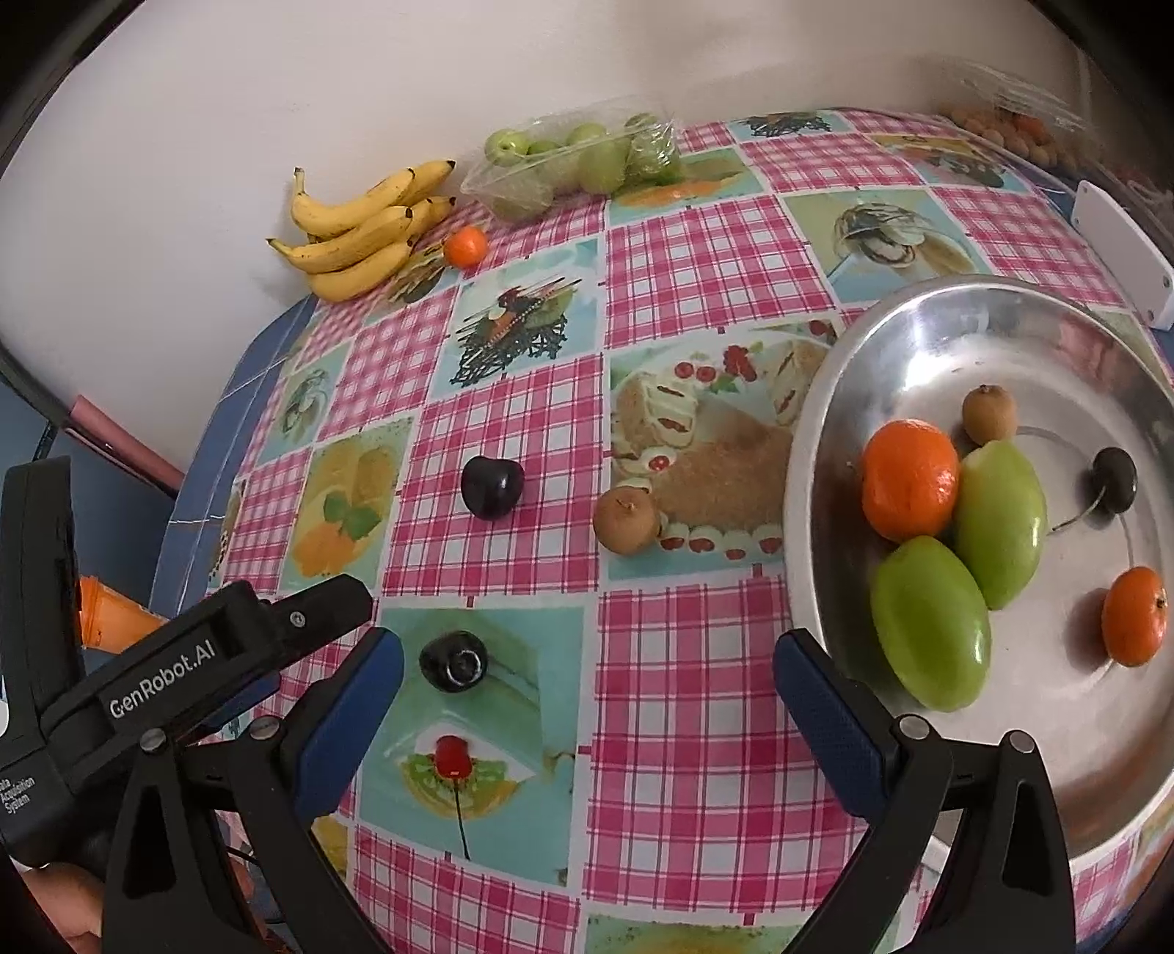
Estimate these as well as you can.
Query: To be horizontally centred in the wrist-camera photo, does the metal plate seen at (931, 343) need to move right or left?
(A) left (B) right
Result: A
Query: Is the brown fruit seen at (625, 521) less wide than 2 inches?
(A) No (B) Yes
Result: B
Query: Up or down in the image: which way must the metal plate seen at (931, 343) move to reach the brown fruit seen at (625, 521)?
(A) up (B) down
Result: B
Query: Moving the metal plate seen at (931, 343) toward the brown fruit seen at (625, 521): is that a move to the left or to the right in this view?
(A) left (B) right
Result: A
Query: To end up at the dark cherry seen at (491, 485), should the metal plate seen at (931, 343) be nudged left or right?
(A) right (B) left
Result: B
